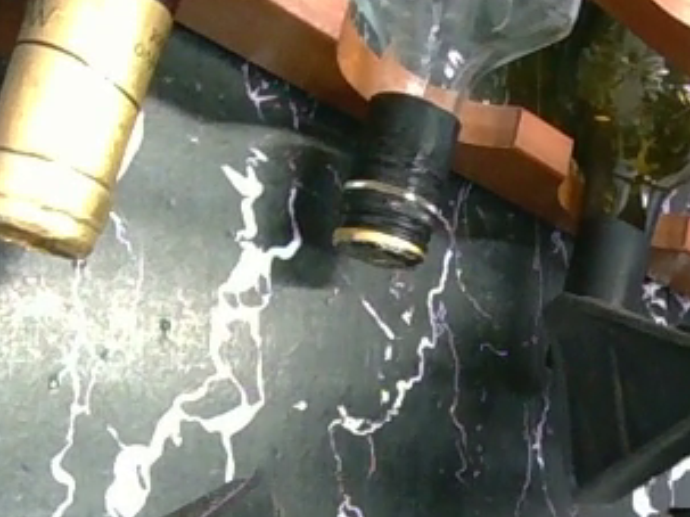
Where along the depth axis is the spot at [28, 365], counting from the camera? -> 274 mm from the camera.
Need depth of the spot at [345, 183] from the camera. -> Roughly 305 mm.
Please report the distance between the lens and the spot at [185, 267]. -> 302 mm or so.
